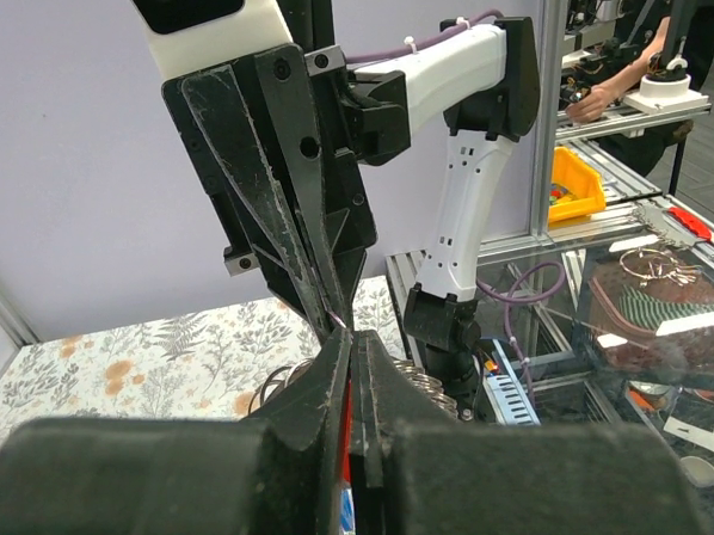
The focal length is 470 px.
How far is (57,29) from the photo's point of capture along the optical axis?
0.647 meters

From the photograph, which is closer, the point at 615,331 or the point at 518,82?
the point at 518,82

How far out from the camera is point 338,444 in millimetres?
64

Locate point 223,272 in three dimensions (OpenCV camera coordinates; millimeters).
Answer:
(-254, 11, 888)

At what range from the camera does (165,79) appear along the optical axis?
193mm

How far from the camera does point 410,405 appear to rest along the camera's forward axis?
84mm

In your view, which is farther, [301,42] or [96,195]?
[96,195]

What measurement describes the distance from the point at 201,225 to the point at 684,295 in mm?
802

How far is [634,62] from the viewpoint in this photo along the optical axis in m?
1.213

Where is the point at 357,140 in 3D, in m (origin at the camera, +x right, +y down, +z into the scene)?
(0.000, -0.085, 0.314)

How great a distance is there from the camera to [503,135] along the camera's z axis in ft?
1.667

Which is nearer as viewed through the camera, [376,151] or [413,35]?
[376,151]

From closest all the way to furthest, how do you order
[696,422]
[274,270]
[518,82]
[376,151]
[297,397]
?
[297,397] < [274,270] < [376,151] < [518,82] < [696,422]

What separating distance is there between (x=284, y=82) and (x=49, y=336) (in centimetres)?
96.8

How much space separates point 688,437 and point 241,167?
590 mm

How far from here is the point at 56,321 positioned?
909 millimetres

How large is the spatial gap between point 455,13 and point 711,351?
595 mm

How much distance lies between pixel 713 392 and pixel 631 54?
99.5 cm

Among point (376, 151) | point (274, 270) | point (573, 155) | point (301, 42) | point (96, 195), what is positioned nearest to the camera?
point (274, 270)

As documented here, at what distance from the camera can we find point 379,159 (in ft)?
1.092

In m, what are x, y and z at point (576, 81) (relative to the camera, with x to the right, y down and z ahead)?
(0.605, -0.512, 1.279)

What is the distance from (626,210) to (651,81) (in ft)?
1.773

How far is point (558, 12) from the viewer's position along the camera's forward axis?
0.678m
